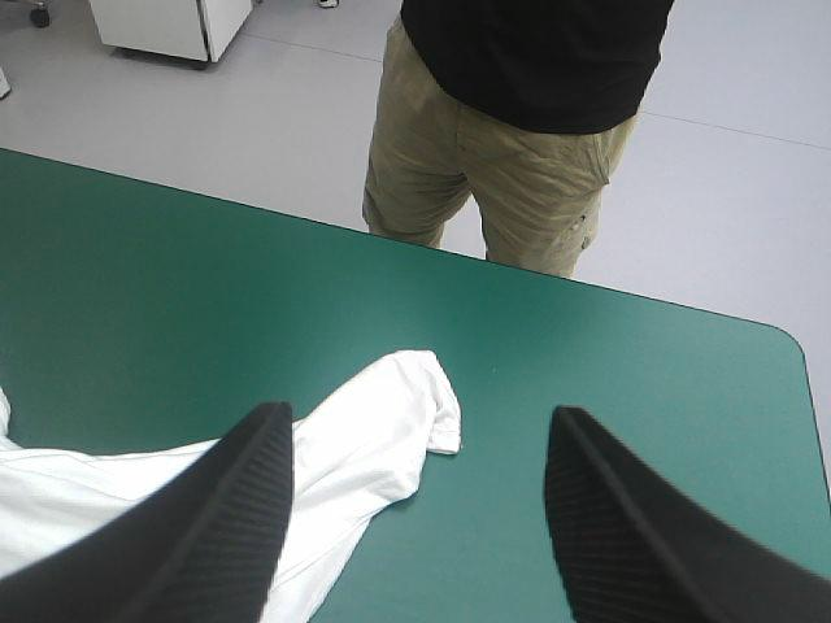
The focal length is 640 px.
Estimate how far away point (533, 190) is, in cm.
80.4
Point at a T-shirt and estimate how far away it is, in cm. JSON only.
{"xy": [543, 65], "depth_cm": 65.6}
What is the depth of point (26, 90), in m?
2.197
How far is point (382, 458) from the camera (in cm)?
54.1
